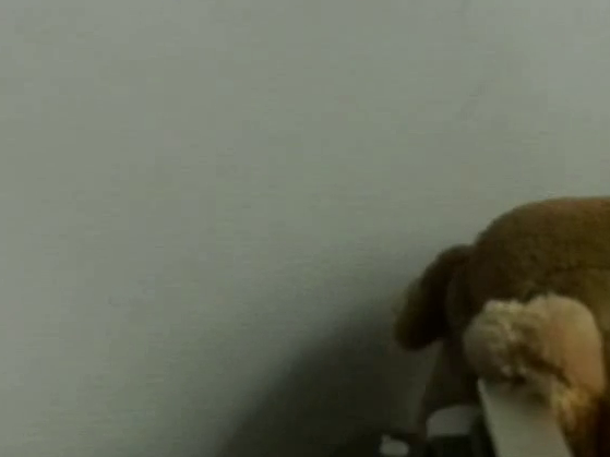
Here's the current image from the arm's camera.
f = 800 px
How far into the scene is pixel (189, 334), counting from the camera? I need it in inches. about 8.4 inches
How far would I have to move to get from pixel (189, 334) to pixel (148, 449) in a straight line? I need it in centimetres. about 4.0 centimetres
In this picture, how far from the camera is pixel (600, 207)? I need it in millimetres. about 139 millimetres
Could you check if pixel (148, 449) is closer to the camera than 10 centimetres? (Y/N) N
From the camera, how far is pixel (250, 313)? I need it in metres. about 0.211 metres
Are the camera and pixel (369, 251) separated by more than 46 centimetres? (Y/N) N
